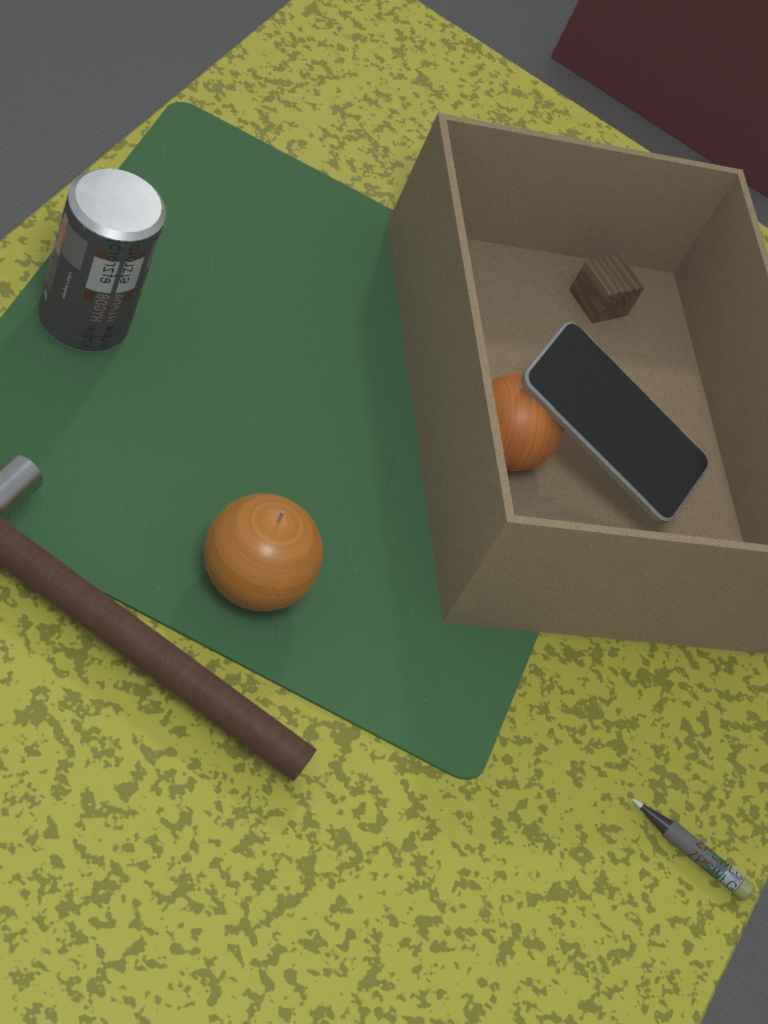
What would you say the width of the can at <100, 259> is? Use a full sentence.

The span of the can at <100, 259> from edge to edge is 0.06 metres.

real length of the can at <100, 259>? Use a full sentence.

Physically, the can at <100, 259> is about 0.13 metres in length.

What's the minimum gripper opening that fits around the cube at <606, 288>? Use a full sentence.

The real width of the cube at <606, 288> is roughly 0.05 metres.

What is the longest measurement of the phone at <615, 422>? Use a full sentence.

Measured along its longest side, the phone at <615, 422> is about 0.15 metres.

Which of these two is further from the camera: the cube at <606, 288>, the marker at <699, 853>? Use a full sentence.

Out of the cube at <606, 288> and the marker at <699, 853>, the one further from the camera is the cube.

